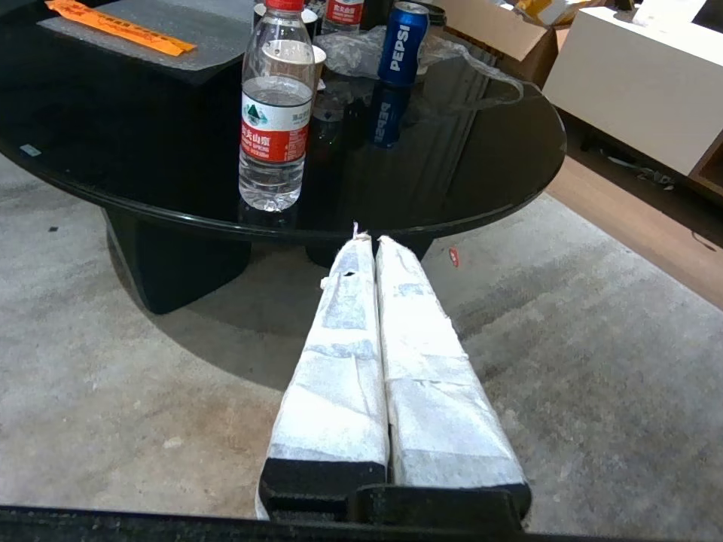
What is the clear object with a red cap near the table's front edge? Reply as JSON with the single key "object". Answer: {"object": "water bottle"}
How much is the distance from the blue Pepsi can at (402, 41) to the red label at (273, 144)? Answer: approximately 16.9 inches
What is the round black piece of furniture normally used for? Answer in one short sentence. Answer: It is a table, used for putting things on.
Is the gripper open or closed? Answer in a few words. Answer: Closed, or nearly so
